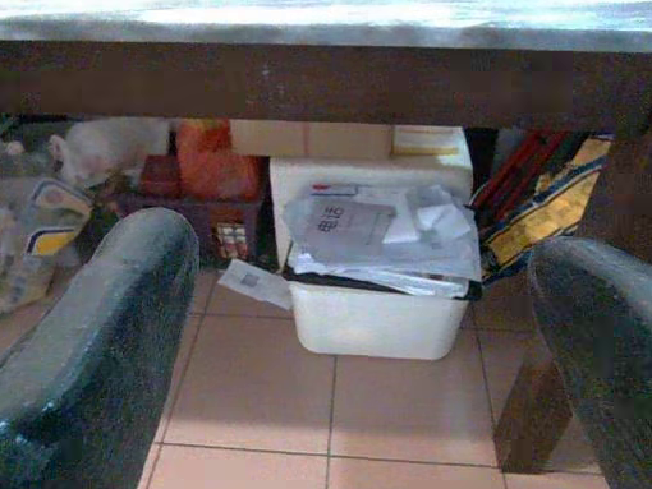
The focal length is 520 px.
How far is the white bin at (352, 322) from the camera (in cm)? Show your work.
Actual size: about 28.0 cm
Endpoints: (295, 316), (455, 333)
Size in pixels = sqrt((455 - 295)^2 + (333 - 316)^2) = 161 px
Depth = focal length * actual size / size in pixels = 520 * 28.0 / 161 = 90.4 cm
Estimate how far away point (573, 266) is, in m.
0.089
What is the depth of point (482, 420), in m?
0.887
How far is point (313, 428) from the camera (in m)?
0.881
